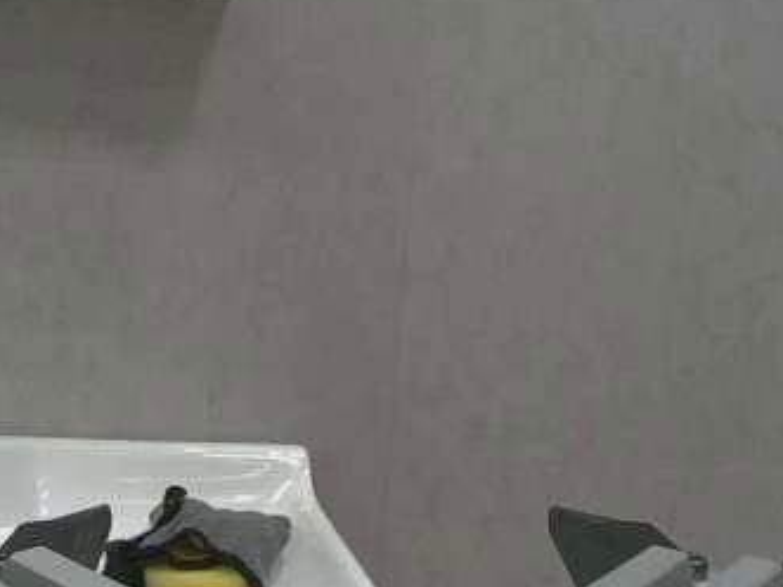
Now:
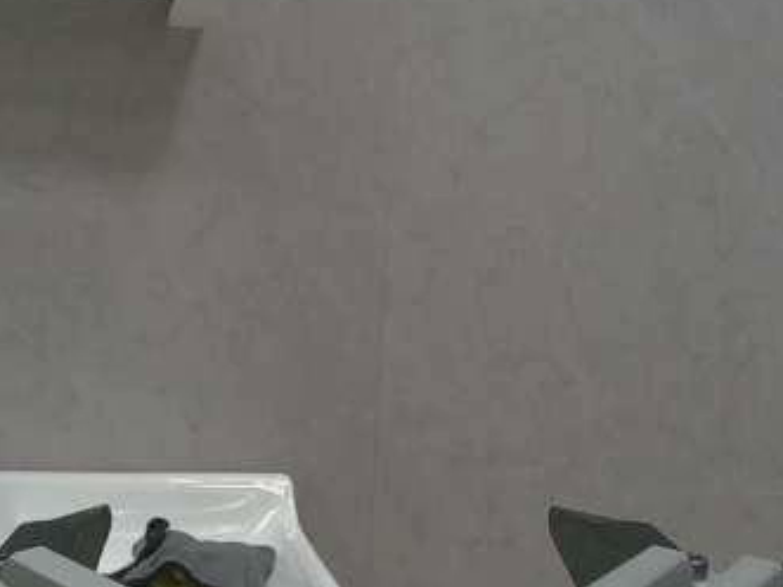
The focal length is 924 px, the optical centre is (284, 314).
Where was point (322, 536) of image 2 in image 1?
[337, 507]
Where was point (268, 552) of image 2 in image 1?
[284, 522]
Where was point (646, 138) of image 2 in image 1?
[671, 118]
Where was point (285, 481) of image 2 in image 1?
[300, 453]
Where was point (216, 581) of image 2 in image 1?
[233, 548]
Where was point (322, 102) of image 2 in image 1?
[346, 76]
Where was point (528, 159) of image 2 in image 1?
[551, 137]
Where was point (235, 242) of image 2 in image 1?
[256, 215]
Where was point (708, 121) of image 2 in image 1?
[734, 102]
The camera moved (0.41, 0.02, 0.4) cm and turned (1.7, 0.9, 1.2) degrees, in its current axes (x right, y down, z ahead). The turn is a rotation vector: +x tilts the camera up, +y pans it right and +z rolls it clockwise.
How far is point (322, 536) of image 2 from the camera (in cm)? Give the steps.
In image 1: (337, 507)
Lens distortion: small
Without the rotation = (337, 507) rotated by (-1.7, -0.9, -1.2) degrees = (327, 535)
Shift in x = 327 - 322 = 5 px, too small to triangulate
Estimated depth ~ 79.1 cm
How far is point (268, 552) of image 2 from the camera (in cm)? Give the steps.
In image 1: (284, 522)
Lens distortion: small
Without the rotation = (284, 522) rotated by (-1.7, -0.9, -1.2) degrees = (274, 551)
Shift in x = 274 - 268 = 6 px, too small to triangulate
Estimated depth ~ 67.6 cm
